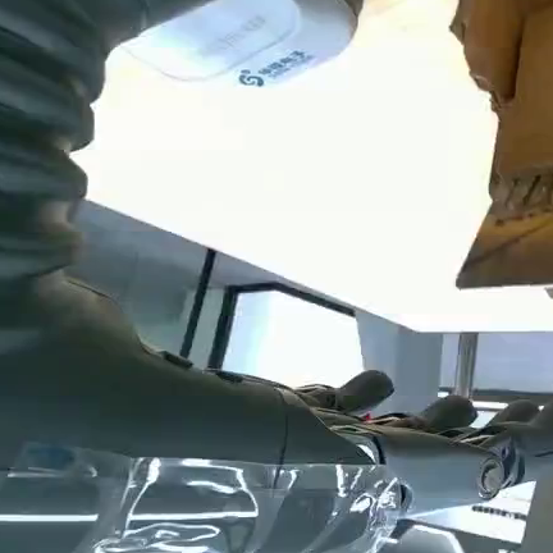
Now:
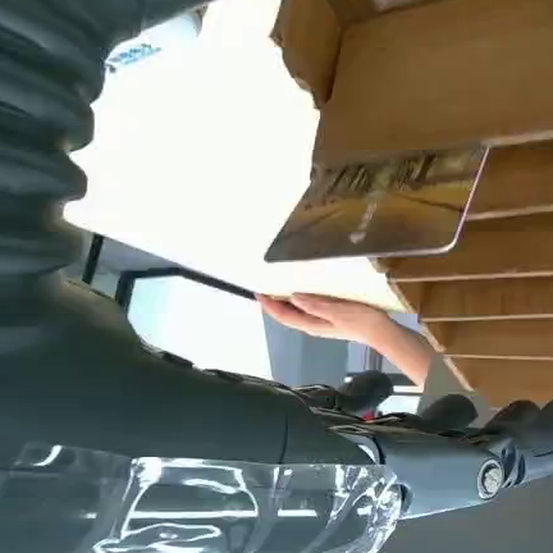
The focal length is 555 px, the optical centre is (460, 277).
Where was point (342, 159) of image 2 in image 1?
[532, 166]
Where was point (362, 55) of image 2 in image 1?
[550, 46]
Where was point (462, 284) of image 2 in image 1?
out of view
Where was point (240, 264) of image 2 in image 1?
[353, 282]
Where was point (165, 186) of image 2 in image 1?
[293, 205]
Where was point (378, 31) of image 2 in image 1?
out of view
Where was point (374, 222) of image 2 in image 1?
out of view
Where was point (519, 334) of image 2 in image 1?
out of view
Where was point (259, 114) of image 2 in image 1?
[399, 126]
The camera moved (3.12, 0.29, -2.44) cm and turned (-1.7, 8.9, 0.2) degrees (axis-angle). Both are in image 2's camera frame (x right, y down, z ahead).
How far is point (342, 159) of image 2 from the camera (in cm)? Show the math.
In image 1: (532, 166)
Lens distortion: small
With the camera's turn undone = (532, 166) rotated by (1.7, -8.9, -0.2) degrees = (445, 150)
Shift in x = 445 - 342 = 103 px
Pixels from centre = 445 - 460 = -15 px
Depth = (focal length * move right - pixels from centre * move ahead) / shift = (555 * 3.12 - (-15) * (-2.44)) / 103 = (1731.6 - 36.6) / 103 = 1695 / 103 = 16.5 cm
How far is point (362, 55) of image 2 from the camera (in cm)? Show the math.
In image 1: (550, 46)
Lens distortion: small
With the camera's turn undone = (550, 46) rotated by (1.7, -8.9, -0.2) degrees = (463, 29)
Shift in x = 463 - 362 = 101 px
Pixels from centre = 463 - 460 = 3 px
Depth = (focal length * move right - pixels from centre * move ahead) / shift = (555 * 3.12 - 3 * (-2.44)) / 101 = (1731.6 - (-7.32)) / 101 = 1738.92 / 101 = 17.2 cm
